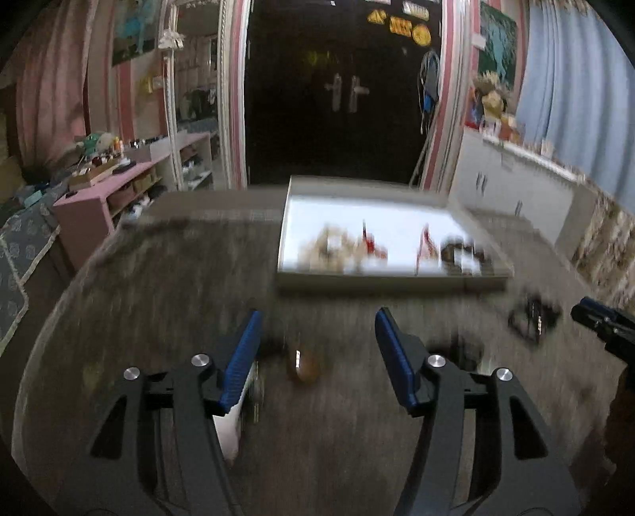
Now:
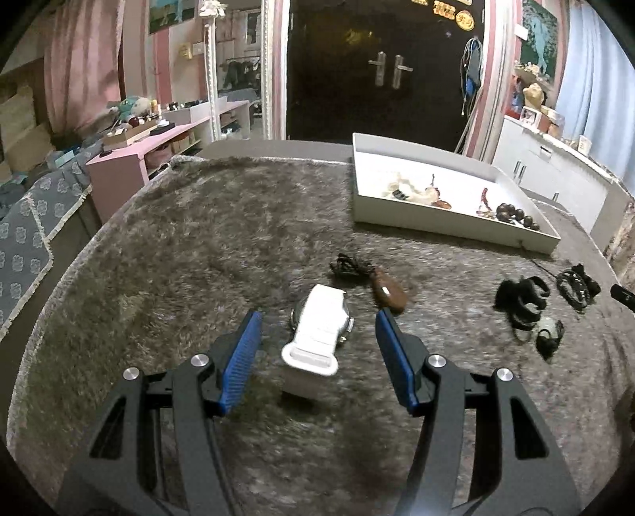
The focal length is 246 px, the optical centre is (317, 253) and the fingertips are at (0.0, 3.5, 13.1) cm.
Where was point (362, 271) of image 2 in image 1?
[279, 350]
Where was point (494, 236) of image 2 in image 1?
[432, 285]
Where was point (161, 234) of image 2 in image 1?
[110, 306]
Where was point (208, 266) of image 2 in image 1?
[148, 344]
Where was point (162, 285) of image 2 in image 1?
[114, 360]
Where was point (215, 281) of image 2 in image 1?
[153, 358]
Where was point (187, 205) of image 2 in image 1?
[131, 275]
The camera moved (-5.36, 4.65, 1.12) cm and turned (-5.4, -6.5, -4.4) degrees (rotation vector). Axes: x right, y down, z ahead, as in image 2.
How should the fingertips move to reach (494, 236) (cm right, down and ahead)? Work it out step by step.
Match in image 1: (432, 285)
Lens distortion: too large to triangulate
Estimated depth ≈ 24.8 cm
Right of the camera ≈ 22.1 cm
Down from the camera ≈ -2.1 cm
Offset = (right, down, depth) - fingertips = (22.1, -2.1, 24.8) - (0.0, 3.5, 13.1) = (22.1, -5.6, 11.7) cm
Between the fingers? no
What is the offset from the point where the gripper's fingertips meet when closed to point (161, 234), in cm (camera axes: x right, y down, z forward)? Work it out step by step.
Match in image 1: (110, 306)
Lens distortion: too large to triangulate
Estimated depth ≈ 22.5 cm
Right of the camera ≈ -16.8 cm
Down from the camera ≈ -2.0 cm
Offset = (right, down, depth) - fingertips = (-16.8, -2.0, 22.5) - (0.0, 3.5, 13.1) = (-16.8, -5.5, 9.4) cm
Between the fingers? no
